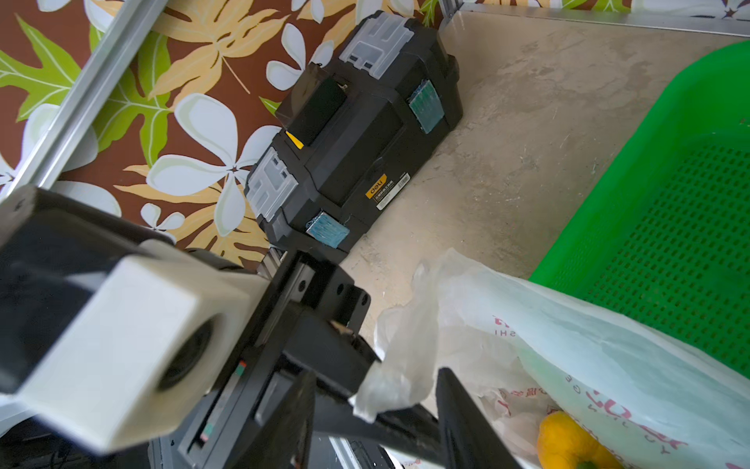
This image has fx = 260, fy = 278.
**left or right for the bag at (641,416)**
right

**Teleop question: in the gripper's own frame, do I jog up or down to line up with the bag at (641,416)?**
down

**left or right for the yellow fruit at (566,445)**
right

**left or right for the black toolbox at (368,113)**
left

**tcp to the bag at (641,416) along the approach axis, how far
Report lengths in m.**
0.033 meters

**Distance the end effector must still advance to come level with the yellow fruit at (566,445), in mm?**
85 millimeters

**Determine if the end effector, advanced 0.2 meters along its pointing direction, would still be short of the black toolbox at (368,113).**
yes

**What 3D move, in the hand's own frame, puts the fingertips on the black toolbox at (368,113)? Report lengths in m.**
0.011 meters to the left; 0.063 meters up; 0.366 meters forward

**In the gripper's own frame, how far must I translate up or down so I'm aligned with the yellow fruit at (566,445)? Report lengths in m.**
0.205 meters down

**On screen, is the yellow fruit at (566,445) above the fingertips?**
no

